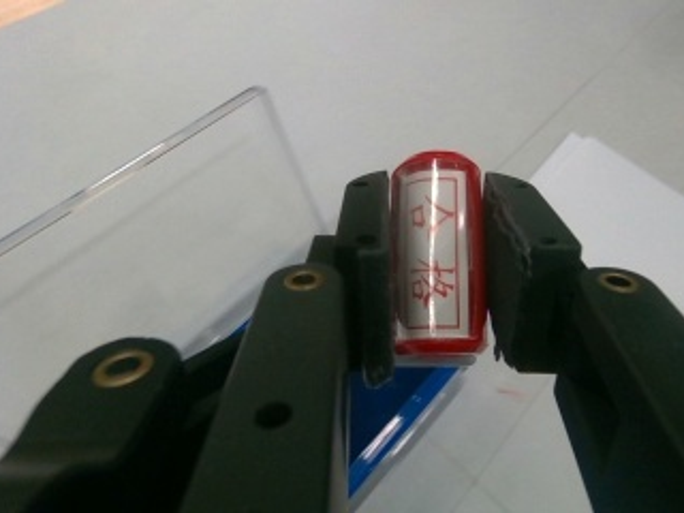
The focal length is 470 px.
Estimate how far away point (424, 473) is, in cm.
19.6
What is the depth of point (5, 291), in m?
0.21
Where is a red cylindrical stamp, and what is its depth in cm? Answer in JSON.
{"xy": [437, 189], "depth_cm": 10.7}
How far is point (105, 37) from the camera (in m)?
0.30
